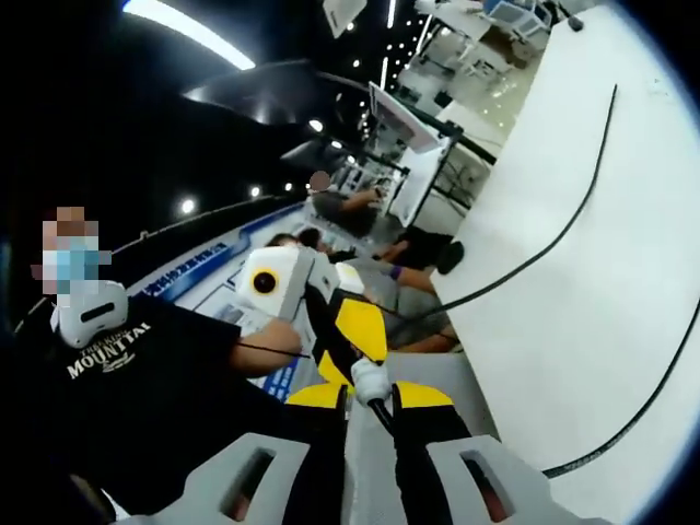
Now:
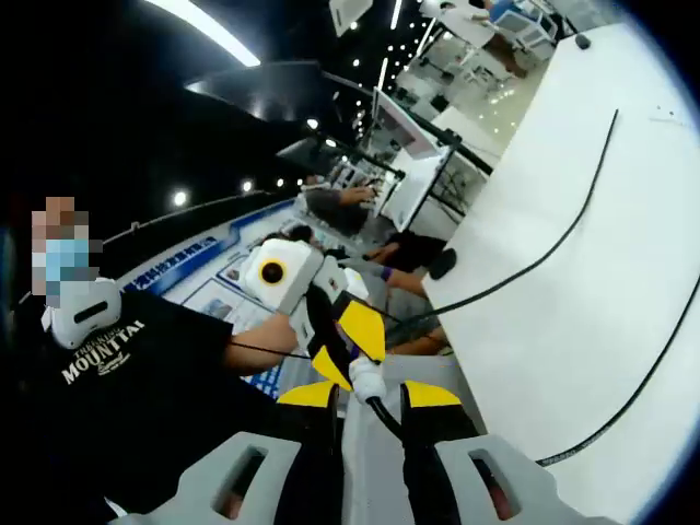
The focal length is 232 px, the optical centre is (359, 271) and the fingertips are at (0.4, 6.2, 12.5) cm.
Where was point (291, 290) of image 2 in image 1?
[287, 296]
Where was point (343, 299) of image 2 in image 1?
[337, 297]
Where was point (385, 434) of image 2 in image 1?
[385, 437]
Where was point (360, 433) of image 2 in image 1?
[362, 436]
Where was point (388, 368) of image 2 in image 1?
[394, 368]
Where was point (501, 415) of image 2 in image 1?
[512, 415]
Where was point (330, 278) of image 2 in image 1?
[323, 276]
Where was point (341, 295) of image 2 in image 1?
[335, 293]
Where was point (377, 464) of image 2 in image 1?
[380, 467]
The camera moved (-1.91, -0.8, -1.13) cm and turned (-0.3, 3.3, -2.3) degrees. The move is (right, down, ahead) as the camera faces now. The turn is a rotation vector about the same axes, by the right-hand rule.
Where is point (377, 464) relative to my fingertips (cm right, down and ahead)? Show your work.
Same point in image 1: (380, 467)
Lens distortion: too large to triangulate
Estimated depth ≈ 23.4 cm
Right of the camera ≈ 2.4 cm
Down from the camera ≈ 26.3 cm
Offset = (right, down, depth) − fingertips = (2.4, 26.3, 23.4) − (0.4, 6.2, 12.5) = (2.0, 20.1, 10.9) cm
Between the fingers? no
